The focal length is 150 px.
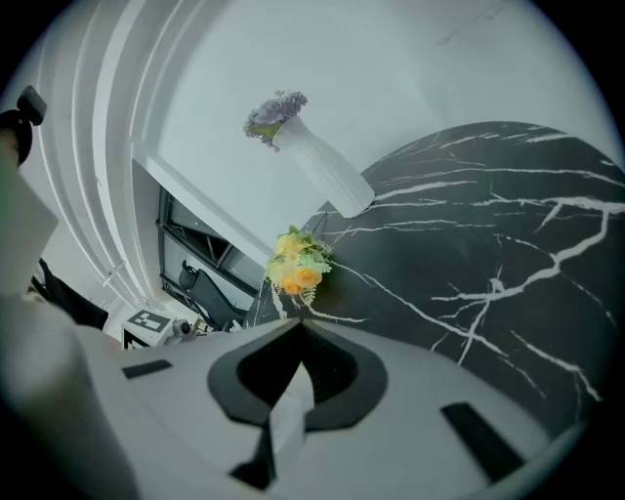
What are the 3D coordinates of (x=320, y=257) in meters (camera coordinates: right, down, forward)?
(0.024, 0.014, 0.257)

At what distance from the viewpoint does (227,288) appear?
1.709 metres

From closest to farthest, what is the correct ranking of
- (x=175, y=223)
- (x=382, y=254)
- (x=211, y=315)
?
(x=382, y=254)
(x=211, y=315)
(x=175, y=223)

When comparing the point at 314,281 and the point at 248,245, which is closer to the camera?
the point at 314,281

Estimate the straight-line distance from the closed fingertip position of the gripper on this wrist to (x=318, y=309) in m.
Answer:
0.123

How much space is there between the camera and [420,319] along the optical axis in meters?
0.105

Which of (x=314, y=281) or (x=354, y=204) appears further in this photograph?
(x=354, y=204)

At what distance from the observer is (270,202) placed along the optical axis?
2.121ft

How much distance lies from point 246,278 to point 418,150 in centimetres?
188.5

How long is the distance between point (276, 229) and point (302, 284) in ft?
1.798

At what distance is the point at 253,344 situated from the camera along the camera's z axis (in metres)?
0.068

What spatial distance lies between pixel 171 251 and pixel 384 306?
7.106ft

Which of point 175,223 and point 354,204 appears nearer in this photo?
point 354,204

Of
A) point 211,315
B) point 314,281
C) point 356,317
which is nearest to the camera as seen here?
point 356,317

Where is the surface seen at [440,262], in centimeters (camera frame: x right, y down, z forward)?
(13.5, 1.3, 11.9)

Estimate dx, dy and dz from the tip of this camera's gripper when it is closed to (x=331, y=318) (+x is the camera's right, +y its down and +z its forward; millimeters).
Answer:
(40, 41, 81)

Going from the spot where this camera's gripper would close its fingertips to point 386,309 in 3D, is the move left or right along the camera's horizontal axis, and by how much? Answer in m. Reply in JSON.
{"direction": "right", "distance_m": 0.090}

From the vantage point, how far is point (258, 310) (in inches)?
15.96

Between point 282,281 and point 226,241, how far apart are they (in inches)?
67.13

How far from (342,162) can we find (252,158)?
43.5 cm

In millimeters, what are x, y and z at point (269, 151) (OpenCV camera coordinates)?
(-147, -378, 501)

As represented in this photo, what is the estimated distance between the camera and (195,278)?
101.8cm

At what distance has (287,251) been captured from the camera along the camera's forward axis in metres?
0.298

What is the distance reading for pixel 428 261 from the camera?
0.431ft

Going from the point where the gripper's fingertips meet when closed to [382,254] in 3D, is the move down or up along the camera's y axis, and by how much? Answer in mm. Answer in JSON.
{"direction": "up", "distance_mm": 46}

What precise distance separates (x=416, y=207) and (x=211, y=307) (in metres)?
1.495

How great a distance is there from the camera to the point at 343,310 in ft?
0.602
